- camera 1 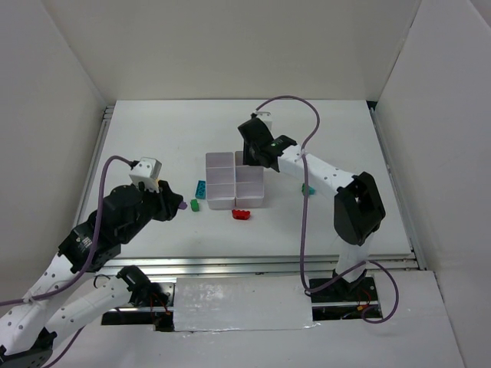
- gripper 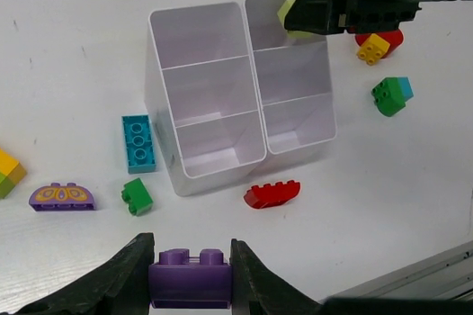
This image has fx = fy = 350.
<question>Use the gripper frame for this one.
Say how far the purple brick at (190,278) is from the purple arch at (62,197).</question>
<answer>26.7 centimetres.</answer>
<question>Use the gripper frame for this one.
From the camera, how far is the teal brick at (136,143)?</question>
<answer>41.5 centimetres.</answer>
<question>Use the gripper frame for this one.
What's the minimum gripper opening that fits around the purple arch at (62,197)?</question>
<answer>2.7 centimetres.</answer>
